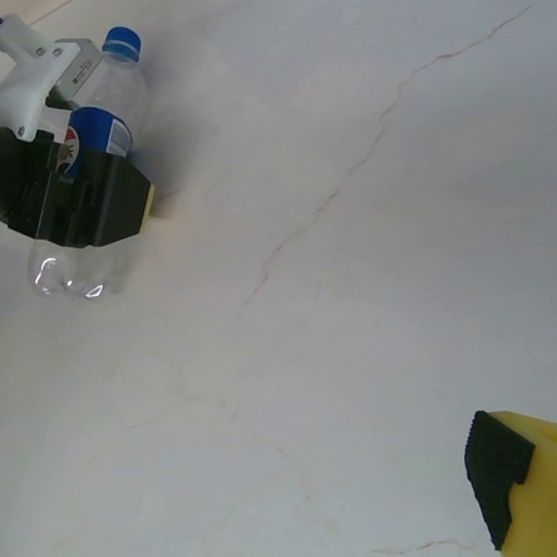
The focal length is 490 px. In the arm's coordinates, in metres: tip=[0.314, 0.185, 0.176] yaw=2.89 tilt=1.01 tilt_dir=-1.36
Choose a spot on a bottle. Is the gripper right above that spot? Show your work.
Bottle: at (107, 121)
Spot straight below the gripper: (436, 448)
Offset right in the picture ≈ -0.170 m
Offset up in the picture ≈ 0.209 m
Picture right, in the arm's axes = (cos(yaw), sin(yaw)) = (cos(2.89), sin(2.89)) = (-0.969, 0.249)
Picture up, in the arm's axes = (-sin(yaw), cos(yaw)) = (-0.249, -0.969)
Move = offset right * picture right + offset up * picture up = -0.170 * (-0.969, 0.249) + 0.209 * (-0.249, -0.969) = (0.113, -0.245) m
Target = tip + move = (0.314, 0.185) + (0.113, -0.245) = (0.427, -0.060) m
Length of the move = sqrt(0.113^2 + (-0.245)^2) = 0.270 m
Lined up (within 0.02 m)? 0.270 >= 0.02, so no
